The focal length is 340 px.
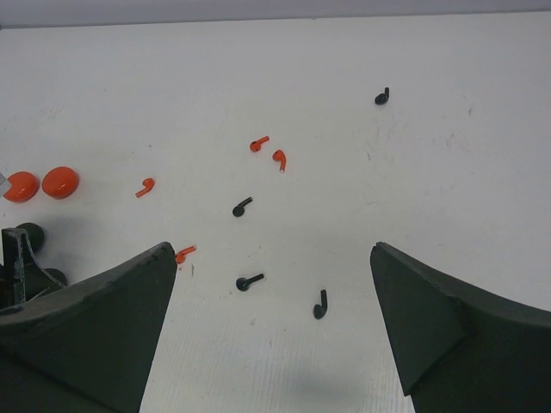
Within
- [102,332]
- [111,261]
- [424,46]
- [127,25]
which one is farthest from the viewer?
[127,25]

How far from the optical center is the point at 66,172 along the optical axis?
48.6cm

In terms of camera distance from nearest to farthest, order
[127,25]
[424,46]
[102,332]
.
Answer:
[102,332]
[424,46]
[127,25]

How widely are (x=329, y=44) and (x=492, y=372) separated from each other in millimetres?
562

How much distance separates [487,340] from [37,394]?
0.09 m

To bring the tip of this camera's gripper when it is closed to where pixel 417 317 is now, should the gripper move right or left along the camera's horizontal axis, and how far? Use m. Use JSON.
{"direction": "right", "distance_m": 0.045}

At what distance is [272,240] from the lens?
1.327 ft

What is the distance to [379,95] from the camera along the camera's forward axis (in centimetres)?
46.7

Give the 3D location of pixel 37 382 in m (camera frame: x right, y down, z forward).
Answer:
(-0.047, 0.034, 0.065)

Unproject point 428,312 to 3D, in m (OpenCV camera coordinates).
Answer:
(0.043, 0.030, 0.095)

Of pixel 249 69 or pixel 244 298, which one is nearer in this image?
pixel 244 298

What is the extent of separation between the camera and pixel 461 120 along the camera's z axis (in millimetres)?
437

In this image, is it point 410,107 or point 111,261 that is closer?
point 111,261

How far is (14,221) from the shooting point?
0.48 m

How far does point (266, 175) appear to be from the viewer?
447 millimetres

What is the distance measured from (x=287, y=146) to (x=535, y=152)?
30.4 centimetres

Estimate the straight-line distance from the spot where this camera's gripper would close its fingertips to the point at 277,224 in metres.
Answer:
0.26

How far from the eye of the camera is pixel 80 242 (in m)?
0.45

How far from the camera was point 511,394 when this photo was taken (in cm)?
6.6

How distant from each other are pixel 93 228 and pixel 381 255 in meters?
0.43

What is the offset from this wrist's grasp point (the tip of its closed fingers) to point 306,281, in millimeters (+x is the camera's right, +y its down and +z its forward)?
(35, 64, 226)

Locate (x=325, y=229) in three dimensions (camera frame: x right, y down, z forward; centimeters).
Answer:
(5.8, 2.4, 40.0)

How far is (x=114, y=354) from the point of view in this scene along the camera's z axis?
0.307 feet

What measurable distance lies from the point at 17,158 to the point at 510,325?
675mm

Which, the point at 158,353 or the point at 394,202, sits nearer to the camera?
the point at 158,353

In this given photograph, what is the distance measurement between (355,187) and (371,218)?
1.81 inches

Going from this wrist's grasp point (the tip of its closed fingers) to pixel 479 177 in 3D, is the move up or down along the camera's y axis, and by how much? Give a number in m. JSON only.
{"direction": "up", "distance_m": 0.055}
